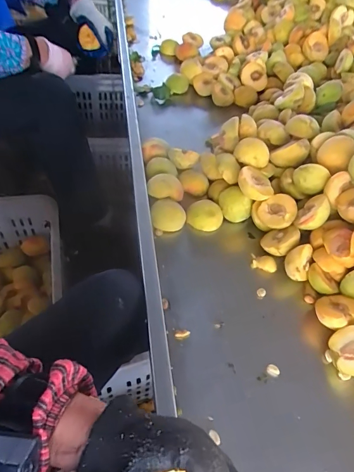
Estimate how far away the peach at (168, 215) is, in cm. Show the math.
Edge pixels: (151, 215), (186, 215)
True size ≈ 6.0 cm
Size in pixels = 186 - 151 = 35 px
Focal length ≈ 360 px
Distance from the camera = focal length · true size / size in pixels = 360 · 6.0 / 35 = 61.7 cm
